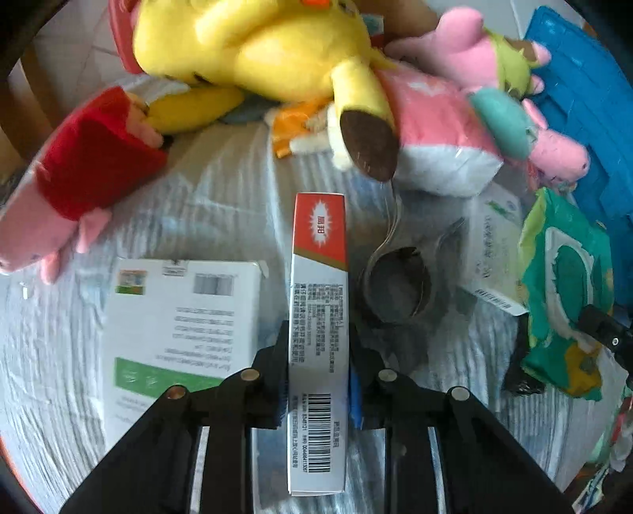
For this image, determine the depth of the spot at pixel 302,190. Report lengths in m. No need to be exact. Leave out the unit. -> 0.17
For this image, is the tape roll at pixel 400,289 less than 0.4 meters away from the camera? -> Yes.
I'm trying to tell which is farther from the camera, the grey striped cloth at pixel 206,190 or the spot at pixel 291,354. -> grey striped cloth at pixel 206,190
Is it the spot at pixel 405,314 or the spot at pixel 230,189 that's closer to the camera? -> spot at pixel 405,314
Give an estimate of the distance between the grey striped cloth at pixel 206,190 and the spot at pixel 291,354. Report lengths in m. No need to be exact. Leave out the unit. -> 0.14
